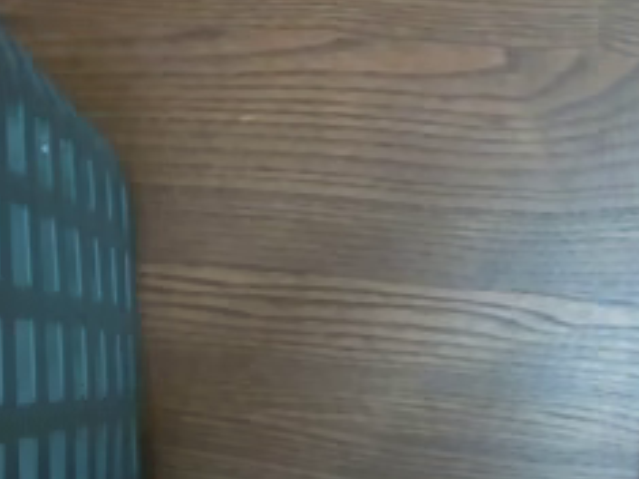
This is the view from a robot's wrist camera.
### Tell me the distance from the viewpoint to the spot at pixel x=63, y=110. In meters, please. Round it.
approximately 0.36m

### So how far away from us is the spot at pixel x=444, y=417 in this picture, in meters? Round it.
approximately 0.42m

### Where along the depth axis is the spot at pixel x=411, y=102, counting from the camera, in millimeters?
approximately 445mm

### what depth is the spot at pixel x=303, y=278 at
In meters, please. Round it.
approximately 0.44m

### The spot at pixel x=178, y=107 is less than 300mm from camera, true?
no

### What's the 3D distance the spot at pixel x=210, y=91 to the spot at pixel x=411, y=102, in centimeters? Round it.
approximately 10cm

